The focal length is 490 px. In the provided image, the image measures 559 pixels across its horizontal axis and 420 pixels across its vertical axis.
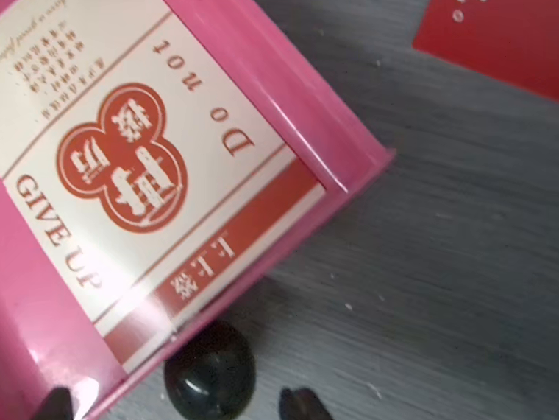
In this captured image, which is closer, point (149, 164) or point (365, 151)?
point (365, 151)

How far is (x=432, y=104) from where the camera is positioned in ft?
0.613

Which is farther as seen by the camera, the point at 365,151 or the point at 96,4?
the point at 96,4

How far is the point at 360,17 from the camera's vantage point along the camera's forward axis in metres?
0.190

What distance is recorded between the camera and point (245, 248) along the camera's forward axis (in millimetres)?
178

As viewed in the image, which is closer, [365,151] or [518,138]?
[365,151]

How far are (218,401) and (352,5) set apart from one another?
0.458 feet

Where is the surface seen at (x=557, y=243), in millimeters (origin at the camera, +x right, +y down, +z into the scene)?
(88, 8, 182)

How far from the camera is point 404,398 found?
0.186m

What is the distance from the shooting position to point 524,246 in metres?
0.183

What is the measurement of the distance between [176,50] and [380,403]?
13.6 cm

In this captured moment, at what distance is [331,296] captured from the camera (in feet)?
0.620

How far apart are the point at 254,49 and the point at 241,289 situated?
0.077 m

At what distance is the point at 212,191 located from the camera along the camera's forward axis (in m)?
0.178

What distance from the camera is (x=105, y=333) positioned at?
0.591 feet

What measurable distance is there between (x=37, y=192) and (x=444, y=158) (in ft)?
0.498

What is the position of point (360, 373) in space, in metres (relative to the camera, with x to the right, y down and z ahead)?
(0.025, 0.051, 0.188)

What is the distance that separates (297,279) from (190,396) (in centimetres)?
5.4

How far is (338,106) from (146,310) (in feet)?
0.312

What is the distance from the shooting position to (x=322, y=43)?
191 millimetres

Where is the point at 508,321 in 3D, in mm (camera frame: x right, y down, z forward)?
(72, 32, 183)
